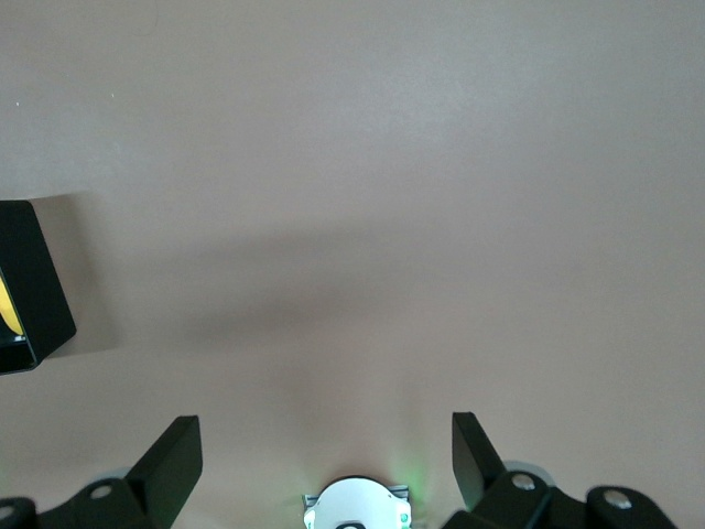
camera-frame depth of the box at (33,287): 60.0 centimetres
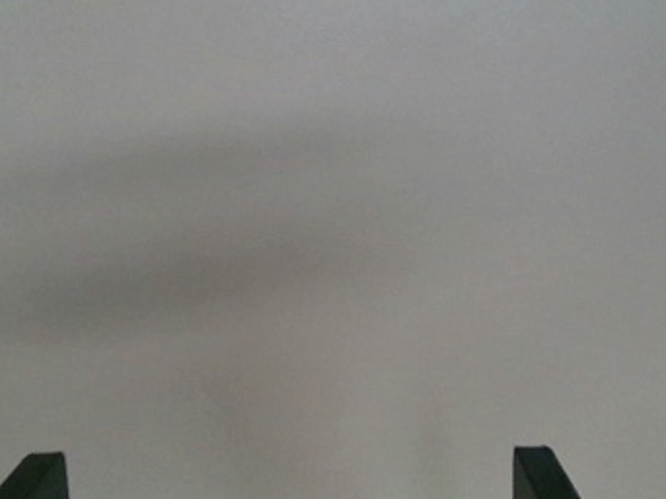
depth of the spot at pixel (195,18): 60.9 centimetres
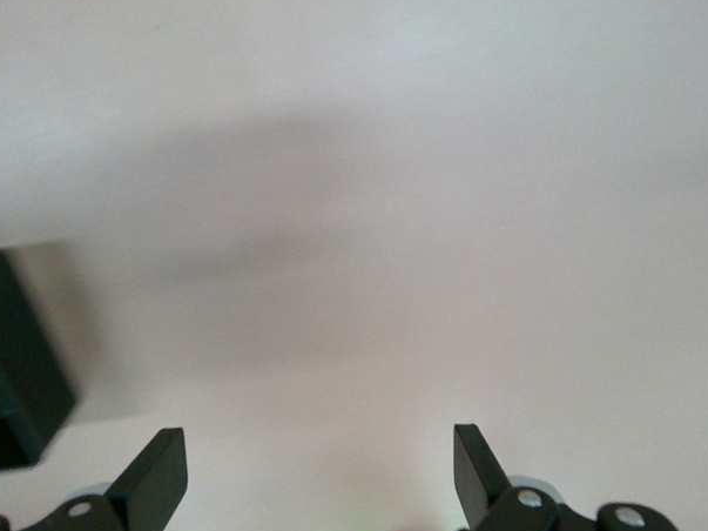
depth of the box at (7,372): 46.6 centimetres
